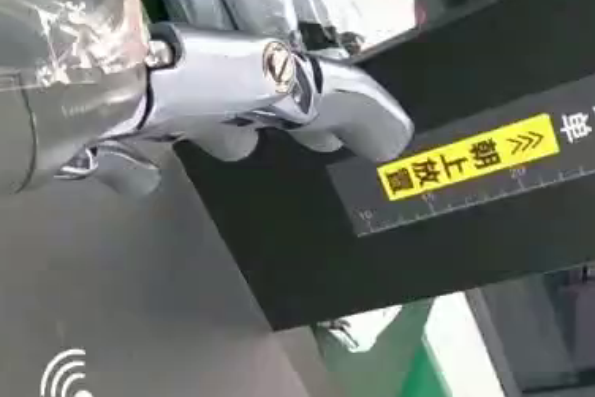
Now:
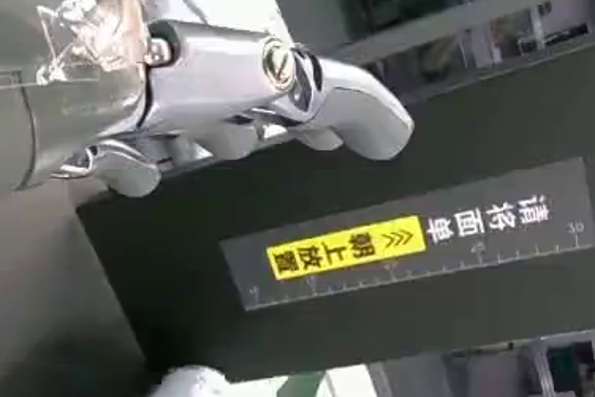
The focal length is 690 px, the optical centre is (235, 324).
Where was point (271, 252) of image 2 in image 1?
[383, 171]
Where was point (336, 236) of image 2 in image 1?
[455, 146]
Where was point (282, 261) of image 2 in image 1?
[395, 180]
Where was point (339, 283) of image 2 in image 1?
[460, 198]
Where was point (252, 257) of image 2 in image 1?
[362, 179]
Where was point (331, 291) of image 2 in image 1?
[451, 208]
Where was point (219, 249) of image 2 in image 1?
[326, 174]
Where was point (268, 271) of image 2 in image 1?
[380, 192]
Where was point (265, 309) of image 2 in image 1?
[378, 234]
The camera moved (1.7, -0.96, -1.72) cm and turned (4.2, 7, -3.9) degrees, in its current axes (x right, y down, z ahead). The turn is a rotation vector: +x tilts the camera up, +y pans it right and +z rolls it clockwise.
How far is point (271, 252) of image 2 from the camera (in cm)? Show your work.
Same point in image 1: (383, 171)
Lens distortion: small
Corrected for the turn = (383, 171) rotated by (-4.2, -7, 3.9) degrees = (303, 233)
Parallax in x = 303 - 271 = 32 px
Pixels from centre = 303 - 235 = 68 px
Depth = (focal length * move right - pixels from centre * move ahead) / parallax = (690 * 1.7 - 68 * (-1.72)) / 32 = (1173 - (-116.96)) / 32 = 1289.96 / 32 = 40.3 cm
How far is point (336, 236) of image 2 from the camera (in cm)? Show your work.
Same point in image 1: (455, 146)
Lens distortion: small
Corrected for the turn = (455, 146) rotated by (-4.2, -7, 3.9) degrees = (372, 215)
Parallax in x = 372 - 336 = 36 px
Pixels from centre = 372 - 235 = 137 px
Depth = (focal length * move right - pixels from centre * move ahead) / parallax = (690 * 1.7 - 137 * (-1.72)) / 36 = (1173 - (-235.64)) / 36 = 1408.64 / 36 = 39.1 cm
